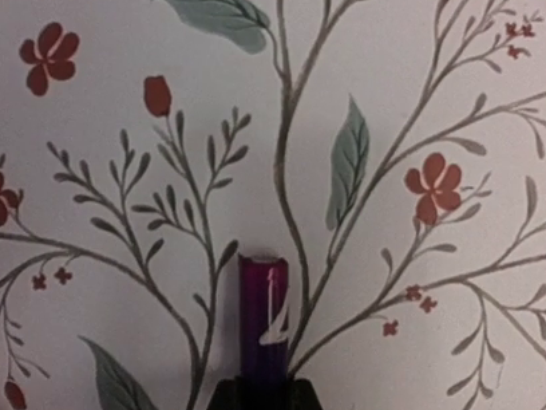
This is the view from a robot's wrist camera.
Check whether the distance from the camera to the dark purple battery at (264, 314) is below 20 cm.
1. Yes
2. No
1
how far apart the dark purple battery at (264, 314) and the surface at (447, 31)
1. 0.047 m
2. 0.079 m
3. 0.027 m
2
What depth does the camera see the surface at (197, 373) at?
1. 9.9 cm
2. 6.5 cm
1
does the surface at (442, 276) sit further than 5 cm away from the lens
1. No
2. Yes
2
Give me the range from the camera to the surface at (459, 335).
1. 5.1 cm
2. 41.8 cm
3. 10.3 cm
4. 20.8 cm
3
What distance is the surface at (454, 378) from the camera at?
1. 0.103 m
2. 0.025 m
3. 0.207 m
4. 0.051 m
1
